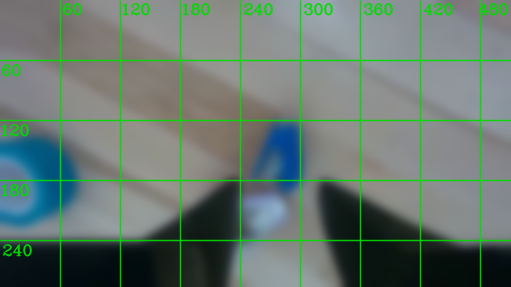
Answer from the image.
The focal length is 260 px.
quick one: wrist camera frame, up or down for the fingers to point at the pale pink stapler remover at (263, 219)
down

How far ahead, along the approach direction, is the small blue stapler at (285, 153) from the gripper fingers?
0.042 m

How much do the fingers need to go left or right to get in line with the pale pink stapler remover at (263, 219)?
left by 0.005 m

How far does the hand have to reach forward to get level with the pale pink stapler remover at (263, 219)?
0.042 m

